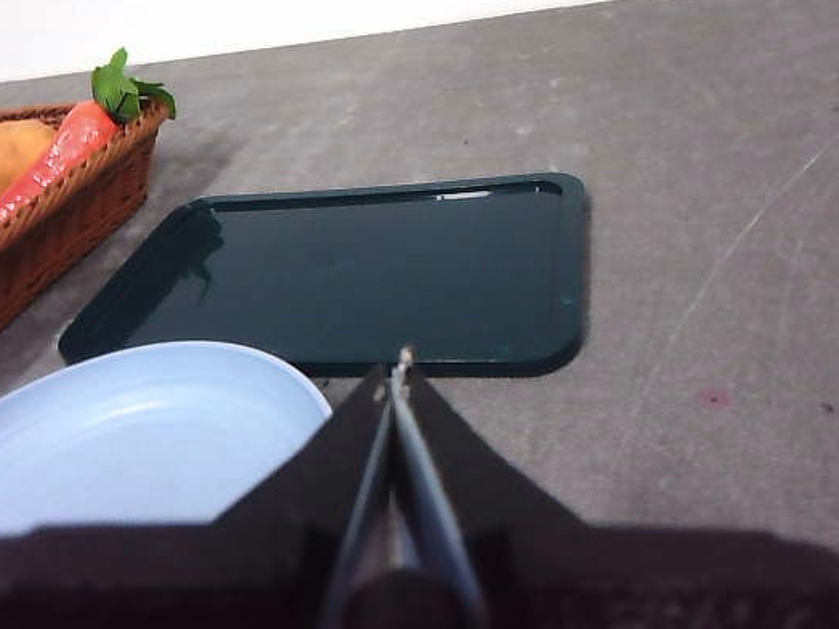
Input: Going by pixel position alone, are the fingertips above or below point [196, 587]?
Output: above
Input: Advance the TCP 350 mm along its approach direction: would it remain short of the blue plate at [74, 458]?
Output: no
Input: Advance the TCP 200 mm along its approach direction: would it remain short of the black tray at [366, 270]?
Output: yes
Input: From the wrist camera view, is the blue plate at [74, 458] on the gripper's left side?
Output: yes
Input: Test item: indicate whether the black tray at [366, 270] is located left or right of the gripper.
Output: left
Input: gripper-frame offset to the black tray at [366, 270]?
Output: left 15 mm / down 80 mm / forward 250 mm
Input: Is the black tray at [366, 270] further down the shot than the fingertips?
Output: no
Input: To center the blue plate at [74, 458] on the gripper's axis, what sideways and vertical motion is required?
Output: left 136 mm / down 124 mm
